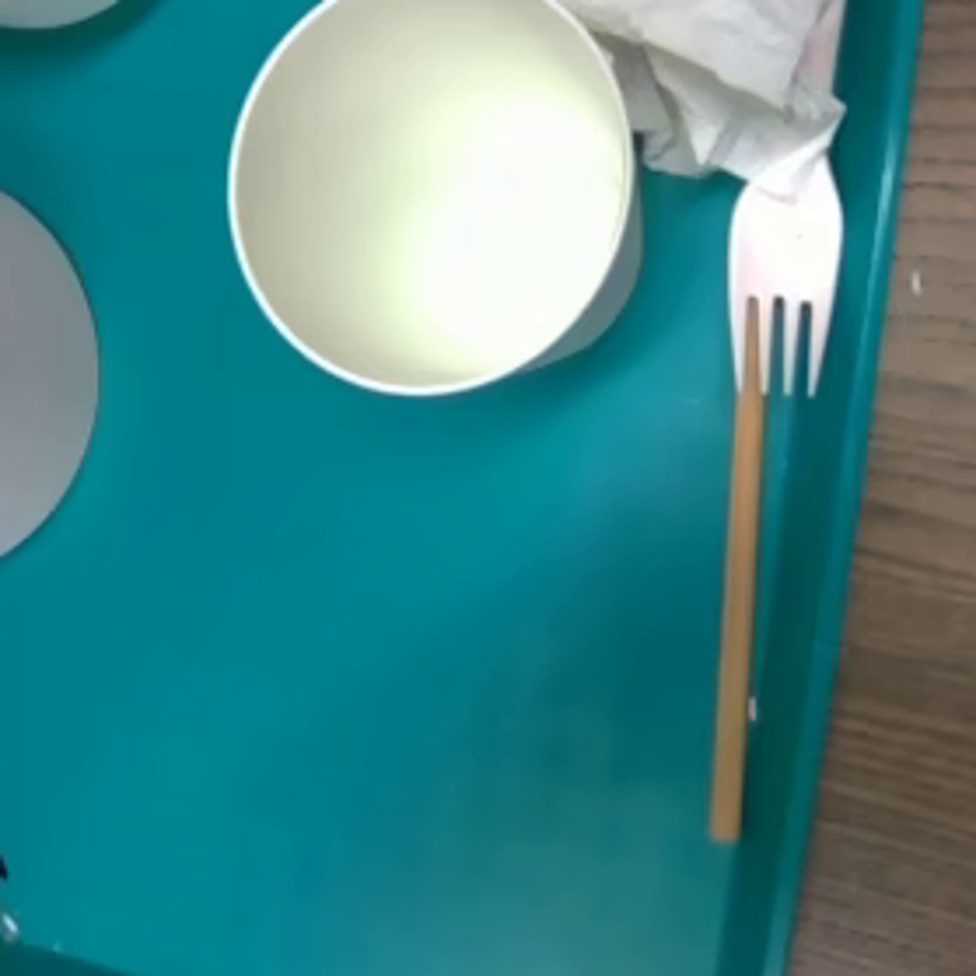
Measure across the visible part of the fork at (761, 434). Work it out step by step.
Physical size ≈ 15.0 cm
Endpoints: (712, 833), (791, 201)
Apparent size = sqrt((791 - 712)^2 + (833 - 201)^2) = 637 px
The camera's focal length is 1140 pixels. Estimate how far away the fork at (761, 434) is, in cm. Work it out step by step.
Distance = focal length * physical size / apparent size = 1140 * 15.0 / 637 = 26.8 cm
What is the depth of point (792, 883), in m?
0.26
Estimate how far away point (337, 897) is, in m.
0.30
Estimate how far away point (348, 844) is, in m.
0.30
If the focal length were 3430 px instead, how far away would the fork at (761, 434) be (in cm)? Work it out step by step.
Distance = focal length * physical size / apparent size = 3430 * 15.0 / 637 = 80.8 cm
